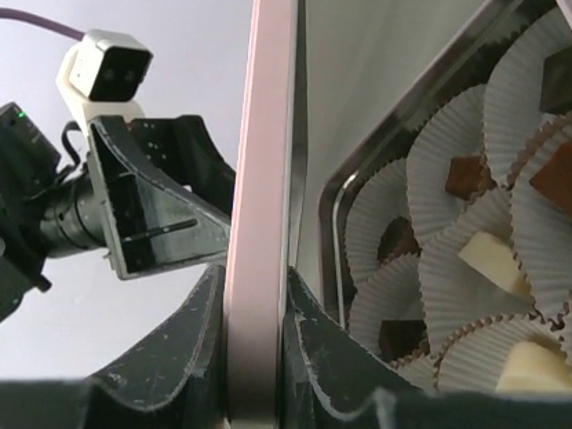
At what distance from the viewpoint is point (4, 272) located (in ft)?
1.330

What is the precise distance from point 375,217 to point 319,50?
0.298 metres

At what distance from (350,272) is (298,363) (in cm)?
24.1

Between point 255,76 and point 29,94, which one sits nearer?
point 255,76

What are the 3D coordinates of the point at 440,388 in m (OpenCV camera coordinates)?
(0.065, 0.074, 0.232)

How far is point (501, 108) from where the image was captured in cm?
25.0

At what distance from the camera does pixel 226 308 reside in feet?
0.356

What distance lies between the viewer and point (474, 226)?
0.252 m

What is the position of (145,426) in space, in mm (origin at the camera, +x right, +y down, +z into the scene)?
(-12, 17, 44)

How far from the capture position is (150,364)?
81mm

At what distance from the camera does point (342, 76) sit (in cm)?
49.5

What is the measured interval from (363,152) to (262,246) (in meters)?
0.216

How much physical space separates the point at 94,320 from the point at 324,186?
25.62 inches

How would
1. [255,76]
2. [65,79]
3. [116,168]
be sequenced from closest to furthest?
1. [255,76]
2. [116,168]
3. [65,79]

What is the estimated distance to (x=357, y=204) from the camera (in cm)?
33.9

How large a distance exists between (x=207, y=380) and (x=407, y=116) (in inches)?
9.73

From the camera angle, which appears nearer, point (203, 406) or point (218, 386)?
point (203, 406)

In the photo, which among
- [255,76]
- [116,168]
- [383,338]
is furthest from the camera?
[116,168]

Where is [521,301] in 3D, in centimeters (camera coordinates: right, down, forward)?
(9.7, 3.6, 22.4)

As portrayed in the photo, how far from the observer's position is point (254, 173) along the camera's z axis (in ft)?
0.408

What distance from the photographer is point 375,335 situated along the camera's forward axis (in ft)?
0.966

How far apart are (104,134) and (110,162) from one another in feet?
0.056

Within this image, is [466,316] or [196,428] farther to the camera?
[466,316]
